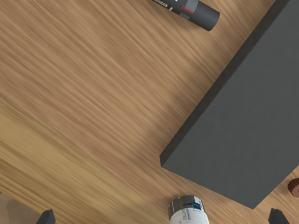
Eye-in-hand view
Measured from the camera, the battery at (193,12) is 27.1 centimeters away.
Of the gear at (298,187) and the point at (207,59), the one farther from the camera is the gear at (298,187).
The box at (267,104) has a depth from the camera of 31.7 centimeters.
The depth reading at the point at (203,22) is 27.7 centimeters.
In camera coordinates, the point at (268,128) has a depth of 33.1 centimeters.
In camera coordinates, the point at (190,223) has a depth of 35.7 centimeters.
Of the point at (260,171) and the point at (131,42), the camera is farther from the point at (260,171).
